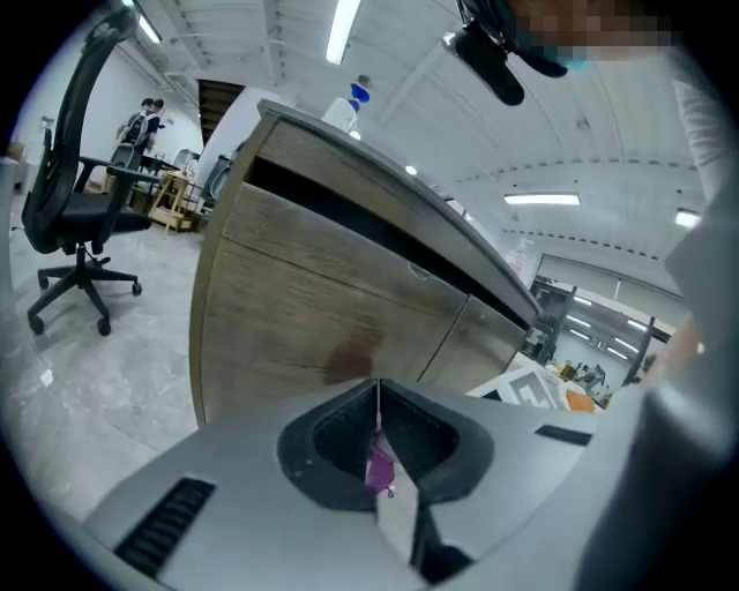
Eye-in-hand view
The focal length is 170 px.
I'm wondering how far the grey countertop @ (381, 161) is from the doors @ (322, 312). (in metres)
0.191

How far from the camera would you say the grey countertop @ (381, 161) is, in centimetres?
16.8

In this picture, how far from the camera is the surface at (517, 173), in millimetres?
1802

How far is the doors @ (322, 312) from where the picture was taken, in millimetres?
212

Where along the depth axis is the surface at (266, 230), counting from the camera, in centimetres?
16.1

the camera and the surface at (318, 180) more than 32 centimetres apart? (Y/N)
N

